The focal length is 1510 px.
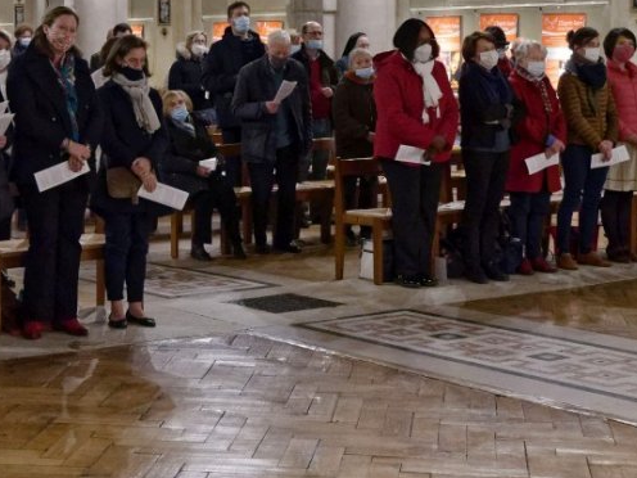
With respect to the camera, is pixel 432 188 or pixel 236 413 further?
pixel 432 188

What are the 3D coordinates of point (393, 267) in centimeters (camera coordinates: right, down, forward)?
(43, 17, 902)

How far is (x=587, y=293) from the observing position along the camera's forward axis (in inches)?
342

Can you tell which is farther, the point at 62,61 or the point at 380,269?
the point at 380,269

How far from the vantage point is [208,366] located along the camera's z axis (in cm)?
674

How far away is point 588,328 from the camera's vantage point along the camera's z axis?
25.3 ft

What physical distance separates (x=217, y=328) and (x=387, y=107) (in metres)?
1.77

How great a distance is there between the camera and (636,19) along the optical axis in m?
16.4

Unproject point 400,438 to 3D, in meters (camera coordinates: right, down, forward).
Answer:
(0.29, 0.72, 5.59)

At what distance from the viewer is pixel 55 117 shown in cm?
711

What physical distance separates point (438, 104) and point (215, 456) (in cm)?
383

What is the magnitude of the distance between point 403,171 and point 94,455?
151 inches

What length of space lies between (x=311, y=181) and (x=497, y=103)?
2.80 metres

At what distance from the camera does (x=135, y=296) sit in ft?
24.9

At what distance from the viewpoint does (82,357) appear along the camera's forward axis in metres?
6.89

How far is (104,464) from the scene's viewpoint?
5.13 metres

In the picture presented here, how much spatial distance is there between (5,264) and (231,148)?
3307 millimetres

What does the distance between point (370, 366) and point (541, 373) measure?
0.73 meters

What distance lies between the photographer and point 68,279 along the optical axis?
24.3 feet

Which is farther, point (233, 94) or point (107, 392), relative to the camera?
point (233, 94)

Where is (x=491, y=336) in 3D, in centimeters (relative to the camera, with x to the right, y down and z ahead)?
(82, 46, 749)

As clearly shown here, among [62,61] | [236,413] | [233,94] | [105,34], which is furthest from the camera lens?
[105,34]

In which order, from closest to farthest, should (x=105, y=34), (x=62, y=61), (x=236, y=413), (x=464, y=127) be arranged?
(x=236, y=413)
(x=62, y=61)
(x=464, y=127)
(x=105, y=34)
